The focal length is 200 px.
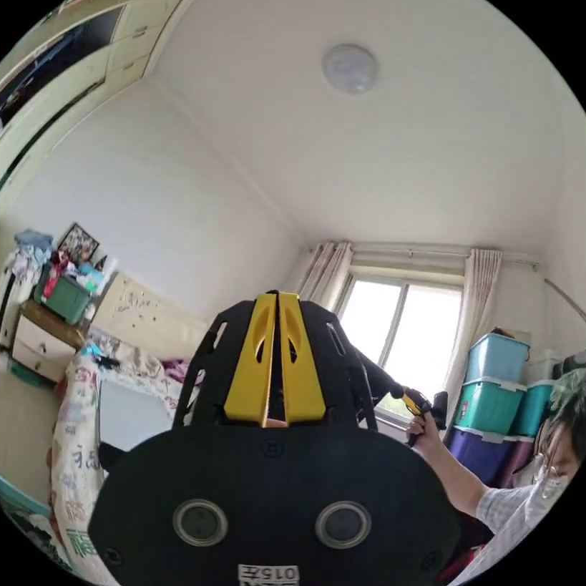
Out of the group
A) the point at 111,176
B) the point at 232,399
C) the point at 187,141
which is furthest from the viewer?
the point at 187,141

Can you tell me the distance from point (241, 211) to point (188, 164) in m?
0.91

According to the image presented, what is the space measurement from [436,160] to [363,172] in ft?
2.43

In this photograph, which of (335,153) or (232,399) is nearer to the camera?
(232,399)

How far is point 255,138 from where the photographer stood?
174.2cm

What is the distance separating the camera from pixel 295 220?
2.96 metres

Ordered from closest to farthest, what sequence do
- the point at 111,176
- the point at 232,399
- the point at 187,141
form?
the point at 232,399 < the point at 111,176 < the point at 187,141

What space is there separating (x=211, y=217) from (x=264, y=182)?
0.84 metres

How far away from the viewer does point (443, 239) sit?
6.843 feet

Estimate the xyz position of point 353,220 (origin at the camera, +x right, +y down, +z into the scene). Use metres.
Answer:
(0.800, -0.949, 2.491)

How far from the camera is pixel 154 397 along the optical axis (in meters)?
1.06

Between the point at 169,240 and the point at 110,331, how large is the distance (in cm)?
109.7

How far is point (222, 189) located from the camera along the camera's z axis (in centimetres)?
220.7

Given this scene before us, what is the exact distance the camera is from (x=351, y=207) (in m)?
2.29

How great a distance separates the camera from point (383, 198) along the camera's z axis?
1.96 metres

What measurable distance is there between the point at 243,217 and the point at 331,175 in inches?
48.80

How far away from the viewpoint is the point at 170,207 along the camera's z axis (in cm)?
178.5

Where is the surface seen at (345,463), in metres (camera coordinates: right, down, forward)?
(0.015, 0.046, 0.043)

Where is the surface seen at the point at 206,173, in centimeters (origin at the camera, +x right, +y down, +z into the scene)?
(-101.4, -143.2, 201.2)

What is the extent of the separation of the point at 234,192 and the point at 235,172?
0.30 meters

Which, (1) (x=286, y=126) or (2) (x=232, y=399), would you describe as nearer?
(2) (x=232, y=399)

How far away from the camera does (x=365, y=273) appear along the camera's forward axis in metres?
2.94

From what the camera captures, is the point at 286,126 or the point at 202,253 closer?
the point at 286,126
